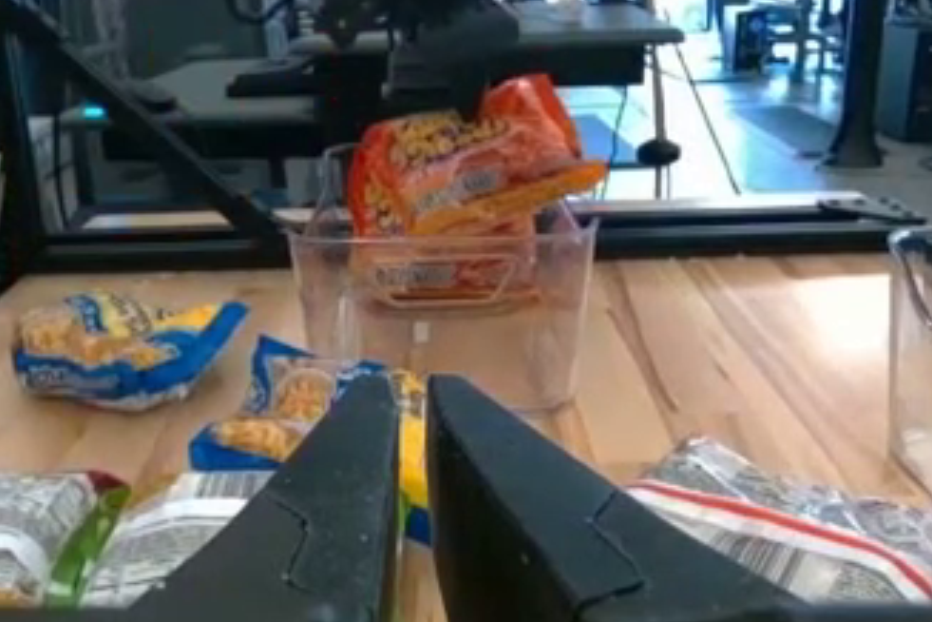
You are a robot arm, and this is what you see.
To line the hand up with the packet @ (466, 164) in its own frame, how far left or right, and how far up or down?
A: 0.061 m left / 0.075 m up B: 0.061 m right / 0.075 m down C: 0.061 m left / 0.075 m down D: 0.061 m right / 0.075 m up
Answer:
B
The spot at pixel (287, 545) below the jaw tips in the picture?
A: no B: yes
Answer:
B
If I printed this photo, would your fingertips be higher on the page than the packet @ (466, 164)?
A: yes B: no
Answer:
B
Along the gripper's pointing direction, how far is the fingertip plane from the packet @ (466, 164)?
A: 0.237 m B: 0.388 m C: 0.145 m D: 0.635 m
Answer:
B
